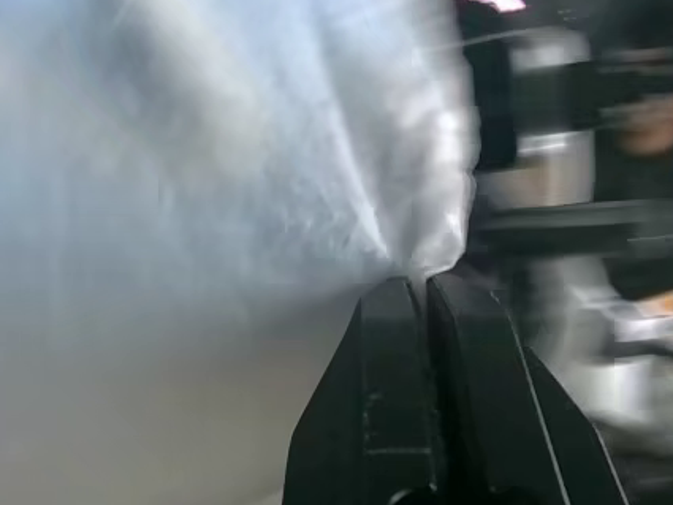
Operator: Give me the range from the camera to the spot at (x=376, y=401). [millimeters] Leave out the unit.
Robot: 66
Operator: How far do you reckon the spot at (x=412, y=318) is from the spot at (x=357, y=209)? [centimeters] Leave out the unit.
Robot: 2.7
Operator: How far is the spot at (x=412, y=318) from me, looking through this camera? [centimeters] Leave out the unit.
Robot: 7.9
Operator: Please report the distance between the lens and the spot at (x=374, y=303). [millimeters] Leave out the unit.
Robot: 84
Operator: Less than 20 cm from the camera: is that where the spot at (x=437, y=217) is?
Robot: yes
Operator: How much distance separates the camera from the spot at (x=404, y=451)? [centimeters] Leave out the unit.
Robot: 6.1
